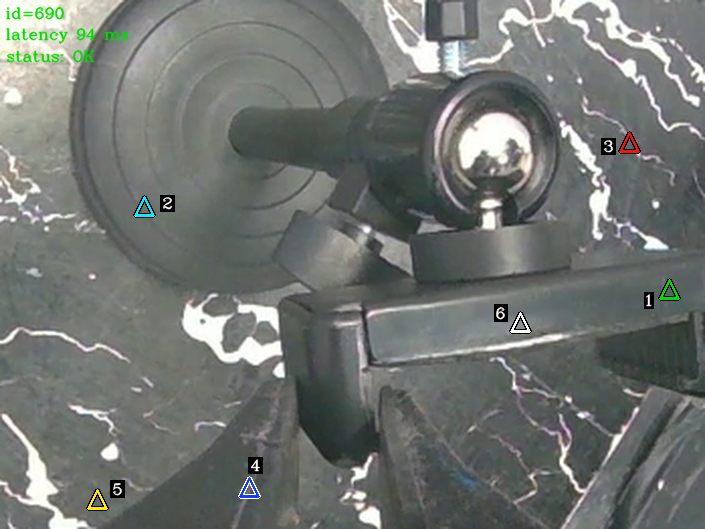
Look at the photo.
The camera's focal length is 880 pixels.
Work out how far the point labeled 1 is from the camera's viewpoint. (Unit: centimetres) 14.2cm
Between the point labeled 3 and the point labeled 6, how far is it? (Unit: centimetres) 26.2cm
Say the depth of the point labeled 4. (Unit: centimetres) 9.4cm
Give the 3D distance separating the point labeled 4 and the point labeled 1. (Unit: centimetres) 8.1cm
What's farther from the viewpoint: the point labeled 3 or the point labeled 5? the point labeled 3
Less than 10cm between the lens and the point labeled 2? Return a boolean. false
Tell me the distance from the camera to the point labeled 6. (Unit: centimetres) 13.6cm
